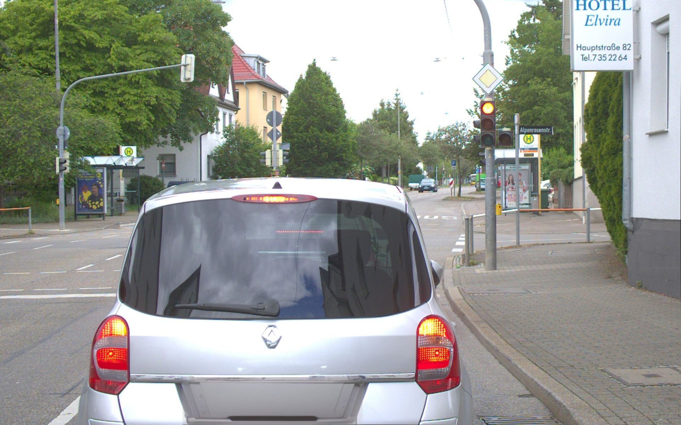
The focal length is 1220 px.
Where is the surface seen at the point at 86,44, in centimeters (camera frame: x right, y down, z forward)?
(-1305, -847, 6306)

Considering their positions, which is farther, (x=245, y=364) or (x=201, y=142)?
(x=201, y=142)

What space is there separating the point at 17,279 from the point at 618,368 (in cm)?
1431

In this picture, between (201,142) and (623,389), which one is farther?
(201,142)

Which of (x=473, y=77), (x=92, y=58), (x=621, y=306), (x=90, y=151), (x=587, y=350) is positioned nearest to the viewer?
(x=587, y=350)

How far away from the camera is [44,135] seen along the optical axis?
48.5 metres

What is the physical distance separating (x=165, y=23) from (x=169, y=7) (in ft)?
30.5

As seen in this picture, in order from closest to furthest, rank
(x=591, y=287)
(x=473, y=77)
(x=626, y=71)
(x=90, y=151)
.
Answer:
1. (x=626, y=71)
2. (x=591, y=287)
3. (x=473, y=77)
4. (x=90, y=151)

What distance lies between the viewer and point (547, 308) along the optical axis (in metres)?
14.3

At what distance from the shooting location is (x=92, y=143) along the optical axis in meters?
49.9

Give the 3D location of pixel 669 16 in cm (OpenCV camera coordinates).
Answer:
(417, -241, 1529)

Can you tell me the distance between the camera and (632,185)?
16.8 metres

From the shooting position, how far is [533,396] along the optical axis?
904cm

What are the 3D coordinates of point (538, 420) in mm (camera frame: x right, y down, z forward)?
(1342, 1417, 8143)

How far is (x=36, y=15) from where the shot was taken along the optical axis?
213 ft

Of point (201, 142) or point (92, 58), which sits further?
point (201, 142)

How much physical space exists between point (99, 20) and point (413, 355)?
59467 mm

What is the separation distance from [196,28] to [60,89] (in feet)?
72.0

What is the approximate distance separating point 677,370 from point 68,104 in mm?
46163

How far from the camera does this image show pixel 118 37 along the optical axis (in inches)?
2490

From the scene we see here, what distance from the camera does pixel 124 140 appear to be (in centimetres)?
6120

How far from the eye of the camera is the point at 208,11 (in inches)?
2708

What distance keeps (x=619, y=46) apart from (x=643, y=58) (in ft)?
1.20
